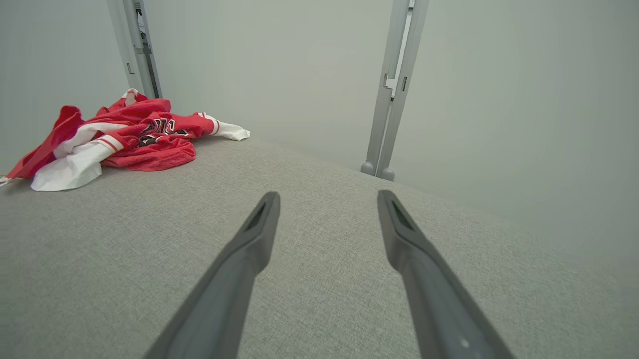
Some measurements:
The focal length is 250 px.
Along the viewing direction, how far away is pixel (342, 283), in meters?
0.228
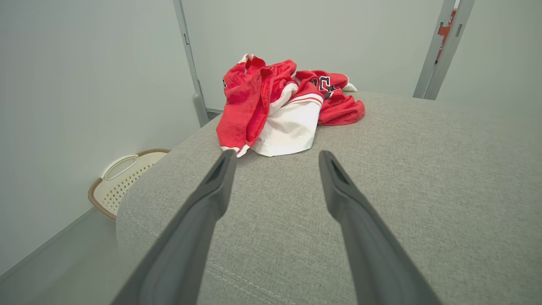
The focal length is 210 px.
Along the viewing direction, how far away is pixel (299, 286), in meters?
0.178
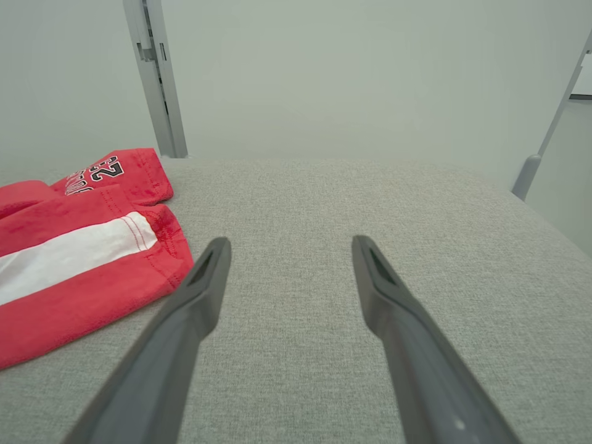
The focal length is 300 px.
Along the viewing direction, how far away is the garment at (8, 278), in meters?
0.201
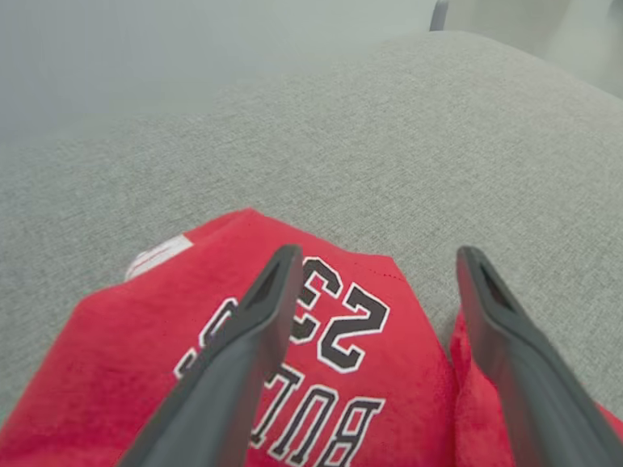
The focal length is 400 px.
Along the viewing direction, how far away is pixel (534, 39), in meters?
1.647
